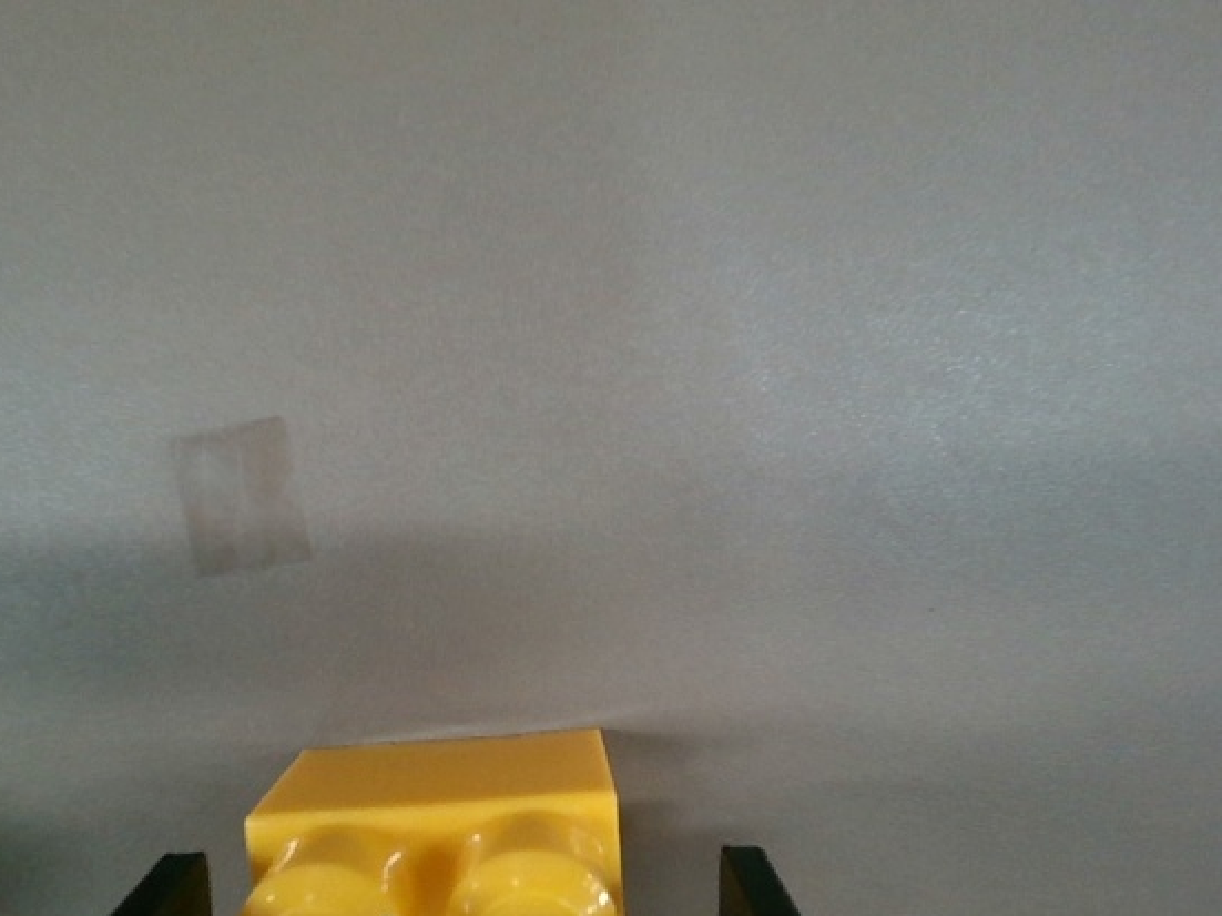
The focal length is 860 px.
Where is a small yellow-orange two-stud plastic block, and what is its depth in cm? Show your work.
Position in the image: (451, 859)
Edges: (248, 896), (620, 872)
Size in the image = √((620 − 248)² + (896 − 872)²) = 373 px
True size ≈ 5.8 cm
Depth = focal length × true size ÷ size in the image = 860 × 5.8 ÷ 373 = 13.4 cm
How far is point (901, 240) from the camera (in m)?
0.171
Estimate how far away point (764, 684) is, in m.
0.176
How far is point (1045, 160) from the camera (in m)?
0.171
